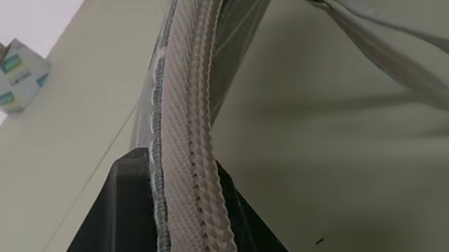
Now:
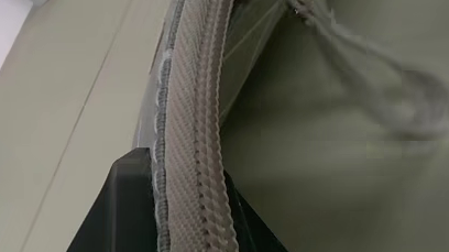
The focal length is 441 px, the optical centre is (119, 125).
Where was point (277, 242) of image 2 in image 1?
on the gripper
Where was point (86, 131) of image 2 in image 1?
hidden
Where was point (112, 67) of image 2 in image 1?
hidden
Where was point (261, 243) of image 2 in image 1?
on the gripper
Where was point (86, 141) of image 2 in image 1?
hidden
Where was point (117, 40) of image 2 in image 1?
out of view
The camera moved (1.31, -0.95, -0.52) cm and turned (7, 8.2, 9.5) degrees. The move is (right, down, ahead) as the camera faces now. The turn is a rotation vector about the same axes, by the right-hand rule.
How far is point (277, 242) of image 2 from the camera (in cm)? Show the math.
In image 1: it moves with the camera, so can't triangulate
Estimated depth: about 6.6 cm
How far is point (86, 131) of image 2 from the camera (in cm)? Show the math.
In image 1: hidden, so can't triangulate
Estimated depth: about 31.4 cm
